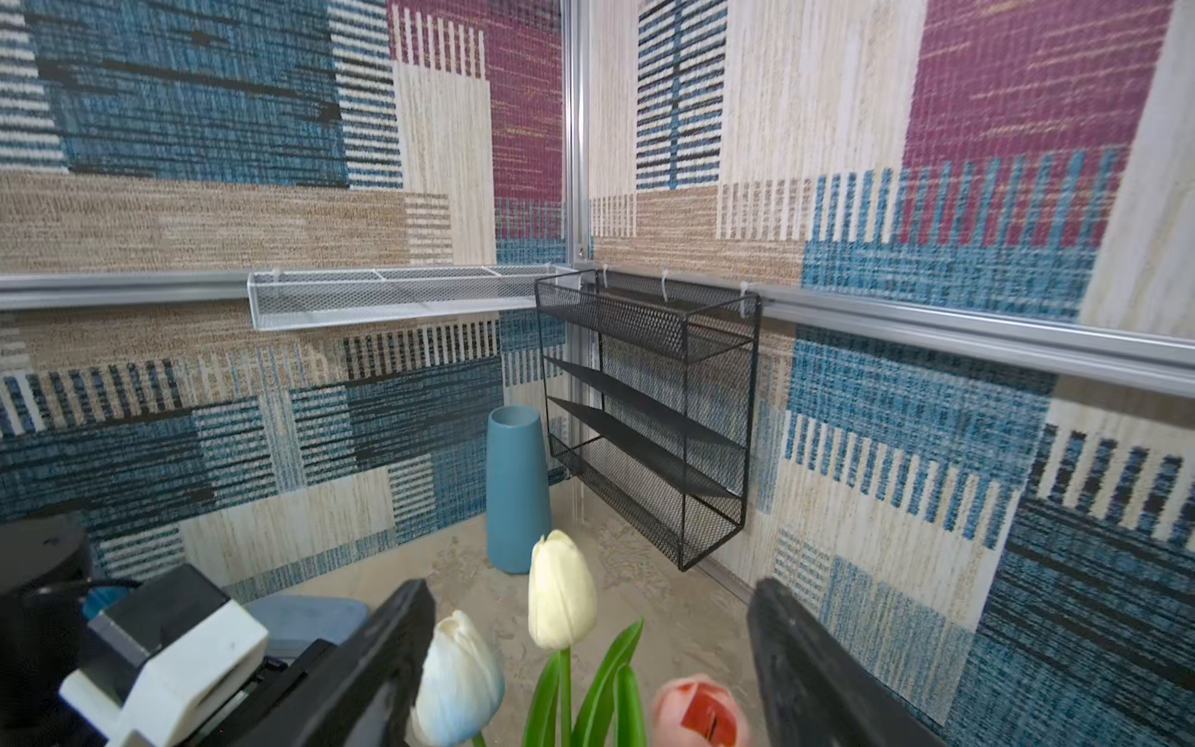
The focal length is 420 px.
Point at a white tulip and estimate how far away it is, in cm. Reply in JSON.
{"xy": [562, 595], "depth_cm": 19.0}
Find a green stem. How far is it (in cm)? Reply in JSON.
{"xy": [566, 655], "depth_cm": 20.2}
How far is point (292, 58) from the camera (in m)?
0.51
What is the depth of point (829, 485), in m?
0.50
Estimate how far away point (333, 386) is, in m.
0.62
